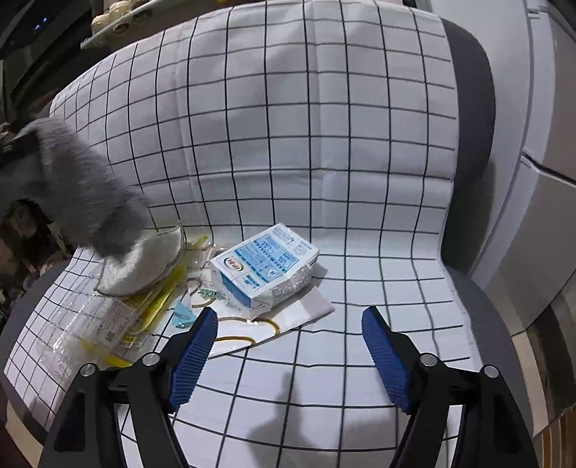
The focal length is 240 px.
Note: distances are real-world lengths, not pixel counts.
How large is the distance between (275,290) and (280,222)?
0.355ft

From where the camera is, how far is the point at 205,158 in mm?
272

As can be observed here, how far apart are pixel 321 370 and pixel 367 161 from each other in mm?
222

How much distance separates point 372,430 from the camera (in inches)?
5.23

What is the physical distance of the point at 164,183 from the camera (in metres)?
0.289

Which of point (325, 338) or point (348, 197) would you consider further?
point (348, 197)

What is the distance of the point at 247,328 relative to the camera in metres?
0.224

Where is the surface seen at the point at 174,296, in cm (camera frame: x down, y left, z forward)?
(7.2, 13.5, 25.7)

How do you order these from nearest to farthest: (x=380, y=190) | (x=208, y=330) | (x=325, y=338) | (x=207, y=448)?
(x=208, y=330) < (x=207, y=448) < (x=325, y=338) < (x=380, y=190)

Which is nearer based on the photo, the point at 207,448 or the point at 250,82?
the point at 207,448

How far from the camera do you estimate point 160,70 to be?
0.715 feet

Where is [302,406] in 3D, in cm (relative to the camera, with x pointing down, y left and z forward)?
(13.9, -1.2, 15.8)

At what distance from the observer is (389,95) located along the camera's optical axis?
21.8 cm

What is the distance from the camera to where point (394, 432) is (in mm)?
127

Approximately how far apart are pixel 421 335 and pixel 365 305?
70 millimetres

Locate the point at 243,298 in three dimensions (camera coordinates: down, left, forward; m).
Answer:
(0.060, 0.042, 0.218)

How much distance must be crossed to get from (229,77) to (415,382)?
0.306m

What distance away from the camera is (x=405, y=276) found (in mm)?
269

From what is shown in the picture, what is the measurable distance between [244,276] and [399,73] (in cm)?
27.8

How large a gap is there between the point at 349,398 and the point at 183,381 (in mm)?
152

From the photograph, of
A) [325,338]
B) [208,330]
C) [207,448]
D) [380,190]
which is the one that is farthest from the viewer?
[380,190]

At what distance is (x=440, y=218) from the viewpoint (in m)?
0.267

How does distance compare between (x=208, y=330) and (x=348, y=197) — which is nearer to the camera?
(x=208, y=330)
